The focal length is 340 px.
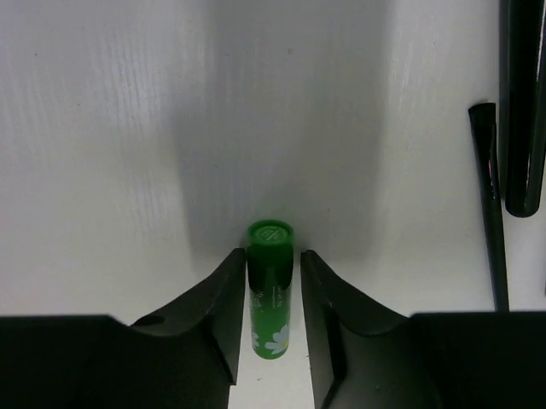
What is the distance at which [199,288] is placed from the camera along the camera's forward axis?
99 mm

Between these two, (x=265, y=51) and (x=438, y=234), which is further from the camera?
(x=438, y=234)

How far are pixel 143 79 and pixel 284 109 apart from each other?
1.98 inches

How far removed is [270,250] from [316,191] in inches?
1.18

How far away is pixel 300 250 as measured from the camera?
0.15m

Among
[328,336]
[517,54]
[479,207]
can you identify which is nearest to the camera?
[328,336]

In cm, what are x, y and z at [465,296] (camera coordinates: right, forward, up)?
(8.7, 15.6, -4.1)

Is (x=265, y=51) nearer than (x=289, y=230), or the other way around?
(x=265, y=51)

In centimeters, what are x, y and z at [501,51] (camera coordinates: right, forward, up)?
(7.2, 10.7, 5.1)

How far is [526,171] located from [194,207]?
0.414 feet

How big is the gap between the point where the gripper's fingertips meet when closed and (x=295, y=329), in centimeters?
4.7

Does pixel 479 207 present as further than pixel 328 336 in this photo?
Yes

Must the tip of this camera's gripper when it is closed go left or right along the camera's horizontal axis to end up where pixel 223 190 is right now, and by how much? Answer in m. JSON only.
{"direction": "left", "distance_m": 0.019}

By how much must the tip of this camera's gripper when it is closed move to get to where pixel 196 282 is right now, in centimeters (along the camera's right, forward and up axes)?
(-3.6, 1.0, -1.3)

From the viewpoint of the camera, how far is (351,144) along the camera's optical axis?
4.89 inches

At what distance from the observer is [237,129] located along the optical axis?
0.404 ft

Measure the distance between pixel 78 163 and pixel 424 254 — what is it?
0.488 ft

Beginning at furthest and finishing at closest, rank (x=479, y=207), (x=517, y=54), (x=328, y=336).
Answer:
(x=479, y=207) > (x=517, y=54) > (x=328, y=336)

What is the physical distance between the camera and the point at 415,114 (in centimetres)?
11.8

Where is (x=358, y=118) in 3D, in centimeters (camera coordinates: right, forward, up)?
(2.8, 11.9, 3.2)

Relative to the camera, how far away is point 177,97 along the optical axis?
4.68 inches

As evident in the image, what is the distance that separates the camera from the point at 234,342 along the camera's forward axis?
0.11 metres

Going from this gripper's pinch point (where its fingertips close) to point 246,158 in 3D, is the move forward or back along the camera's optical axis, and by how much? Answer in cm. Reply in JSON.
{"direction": "back", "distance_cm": 2.1}

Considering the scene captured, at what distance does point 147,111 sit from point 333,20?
2.81 inches

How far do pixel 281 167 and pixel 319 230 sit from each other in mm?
32

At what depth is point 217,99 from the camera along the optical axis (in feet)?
0.39

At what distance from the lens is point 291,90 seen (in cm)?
11.6
